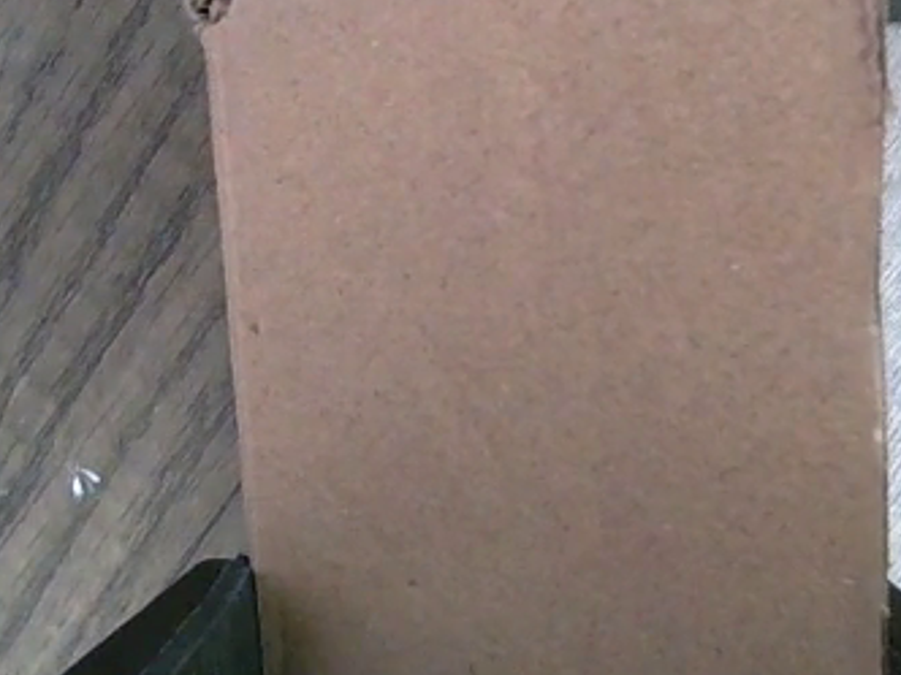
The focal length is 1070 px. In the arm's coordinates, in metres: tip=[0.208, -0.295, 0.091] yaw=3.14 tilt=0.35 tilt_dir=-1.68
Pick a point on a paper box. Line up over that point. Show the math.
Paper box: at (552, 182)
Where the gripper would land: (530, 618)
Offset right in the picture ≈ 0.001 m
Offset up in the picture ≈ 0.040 m
Picture right, in the arm's axes = (cos(yaw), sin(yaw)) = (cos(3.14), sin(3.14)) = (-1.000, 0.002)
Picture up, in the arm's axes = (-sin(yaw), cos(yaw)) = (-0.002, -1.000)
Move = offset right · picture right + offset up · picture up = 0.001 · (-1.000, 0.002) + 0.040 · (-0.002, -1.000) = (-0.001, -0.040) m
Goal = tip + move = (0.208, -0.295) + (-0.001, -0.040) = (0.207, -0.335) m
Length of the move = √((-0.001)² + (-0.040)²) = 0.040 m
Lined up before moving (within 0.02 m)? 0.040 ≥ 0.02, so no
